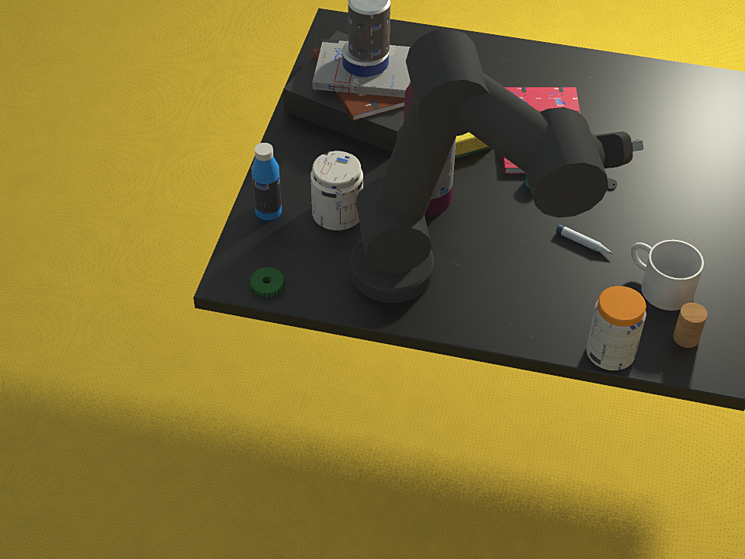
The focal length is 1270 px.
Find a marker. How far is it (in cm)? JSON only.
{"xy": [581, 239], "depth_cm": 212.9}
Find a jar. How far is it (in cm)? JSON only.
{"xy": [336, 189], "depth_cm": 208.4}
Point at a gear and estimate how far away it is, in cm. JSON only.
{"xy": [269, 287], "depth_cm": 205.8}
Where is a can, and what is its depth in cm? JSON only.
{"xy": [369, 29], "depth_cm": 220.8}
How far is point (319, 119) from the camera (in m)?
2.324
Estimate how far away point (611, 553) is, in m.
2.551
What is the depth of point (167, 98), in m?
3.463
